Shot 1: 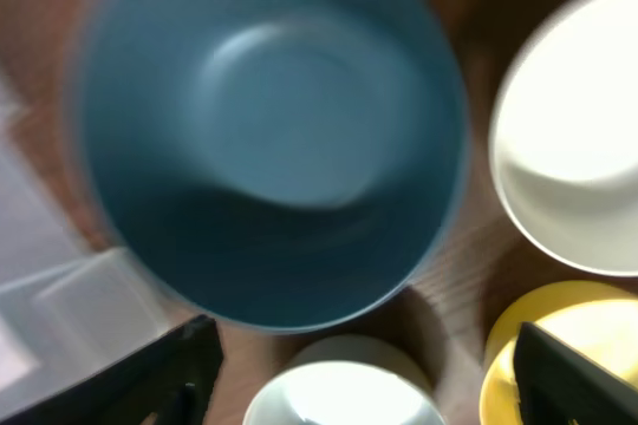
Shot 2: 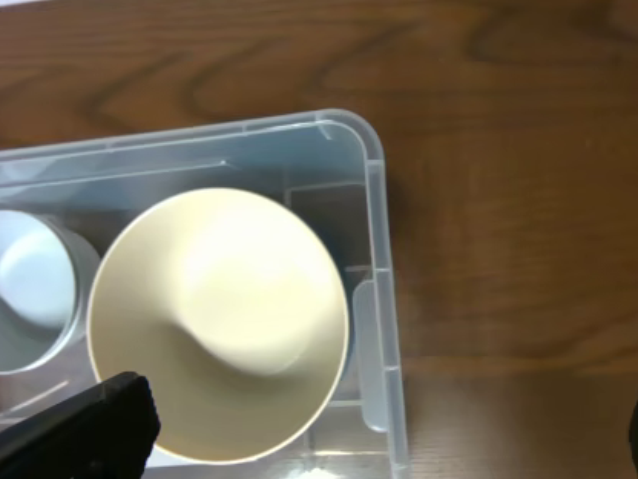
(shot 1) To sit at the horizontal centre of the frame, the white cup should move left.
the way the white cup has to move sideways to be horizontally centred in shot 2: right.
